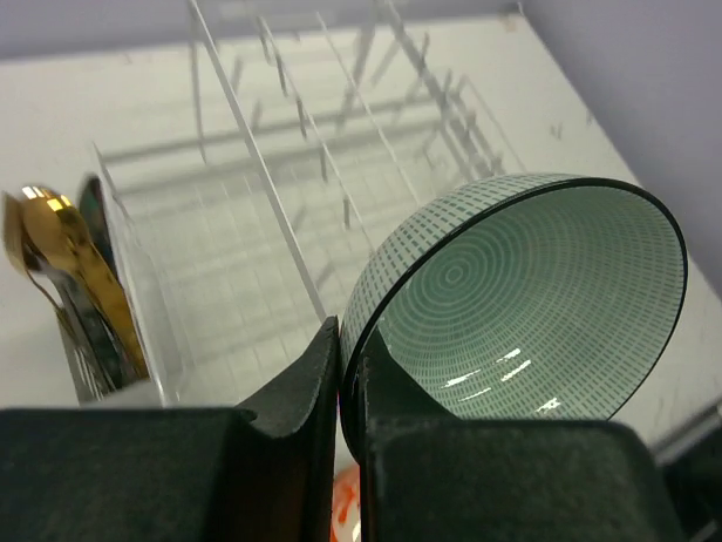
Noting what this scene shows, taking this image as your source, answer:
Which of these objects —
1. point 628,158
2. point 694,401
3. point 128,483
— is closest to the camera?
point 128,483

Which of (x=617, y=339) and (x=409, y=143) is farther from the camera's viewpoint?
(x=409, y=143)

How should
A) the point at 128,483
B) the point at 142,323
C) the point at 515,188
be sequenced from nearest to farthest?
1. the point at 128,483
2. the point at 515,188
3. the point at 142,323

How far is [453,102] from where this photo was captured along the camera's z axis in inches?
27.31

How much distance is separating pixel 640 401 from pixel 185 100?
69.2 cm

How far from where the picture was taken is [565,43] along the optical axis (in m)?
0.820

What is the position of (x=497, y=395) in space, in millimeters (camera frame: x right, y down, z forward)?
(52, 47, 170)

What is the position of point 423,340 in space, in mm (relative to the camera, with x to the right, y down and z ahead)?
(23, 26, 168)

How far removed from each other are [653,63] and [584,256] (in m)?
0.740

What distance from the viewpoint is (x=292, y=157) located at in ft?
1.925

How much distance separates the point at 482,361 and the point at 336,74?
0.595 m

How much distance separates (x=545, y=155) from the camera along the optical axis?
0.700m

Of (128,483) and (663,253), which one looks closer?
(128,483)

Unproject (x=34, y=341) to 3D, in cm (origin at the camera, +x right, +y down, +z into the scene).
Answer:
(-30.7, 6.7, 43.3)

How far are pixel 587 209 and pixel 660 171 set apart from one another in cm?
74.2

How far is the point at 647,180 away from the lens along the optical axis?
0.754 metres

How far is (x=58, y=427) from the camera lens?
35 mm

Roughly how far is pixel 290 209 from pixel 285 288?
10.3cm

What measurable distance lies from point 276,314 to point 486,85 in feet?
1.691

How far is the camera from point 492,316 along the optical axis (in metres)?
0.172

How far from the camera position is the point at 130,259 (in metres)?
0.485

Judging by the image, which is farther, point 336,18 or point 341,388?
point 336,18

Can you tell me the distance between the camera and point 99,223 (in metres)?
0.324
